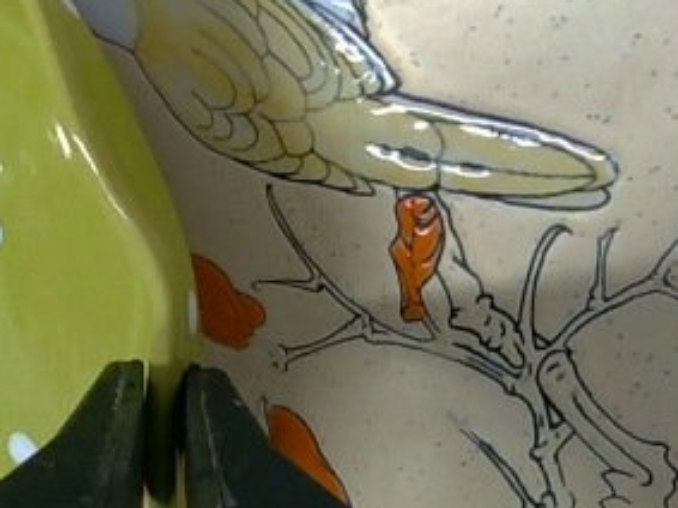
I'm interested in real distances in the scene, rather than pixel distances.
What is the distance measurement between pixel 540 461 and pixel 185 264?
63 mm

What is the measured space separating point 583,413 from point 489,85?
0.167 ft

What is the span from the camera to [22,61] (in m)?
0.152

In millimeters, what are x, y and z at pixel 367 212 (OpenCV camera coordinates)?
(4, -7, 157)

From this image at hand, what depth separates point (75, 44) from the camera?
0.142 metres

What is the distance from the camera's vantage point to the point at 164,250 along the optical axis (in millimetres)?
141

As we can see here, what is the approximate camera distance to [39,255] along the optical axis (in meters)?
0.161

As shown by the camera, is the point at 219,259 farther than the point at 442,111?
Yes

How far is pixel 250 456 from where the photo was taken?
0.102m

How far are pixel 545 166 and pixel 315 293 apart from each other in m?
0.045

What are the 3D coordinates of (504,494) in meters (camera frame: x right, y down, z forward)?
(0.026, 0.038, 0.157)

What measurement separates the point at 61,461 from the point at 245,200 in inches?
3.09

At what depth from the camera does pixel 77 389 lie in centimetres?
16.4

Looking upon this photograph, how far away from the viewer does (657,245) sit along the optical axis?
14.0 centimetres

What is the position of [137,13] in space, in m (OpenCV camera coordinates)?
(-0.036, -0.044, 0.167)

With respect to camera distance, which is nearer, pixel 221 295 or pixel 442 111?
pixel 442 111

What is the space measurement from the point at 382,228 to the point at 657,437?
0.050 meters

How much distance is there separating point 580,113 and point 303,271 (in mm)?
52

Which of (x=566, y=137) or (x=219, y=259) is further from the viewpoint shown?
(x=219, y=259)

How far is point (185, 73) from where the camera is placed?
16.6cm

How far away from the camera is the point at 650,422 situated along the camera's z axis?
0.145m
